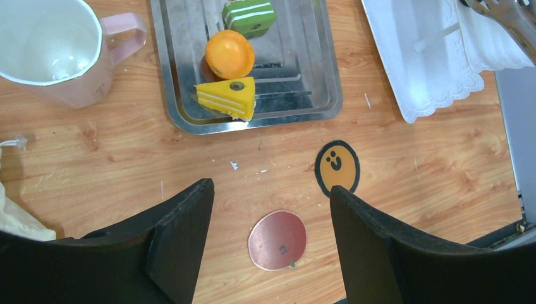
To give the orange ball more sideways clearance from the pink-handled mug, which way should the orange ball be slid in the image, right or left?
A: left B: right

B

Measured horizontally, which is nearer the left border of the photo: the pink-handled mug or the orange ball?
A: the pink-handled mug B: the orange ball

A

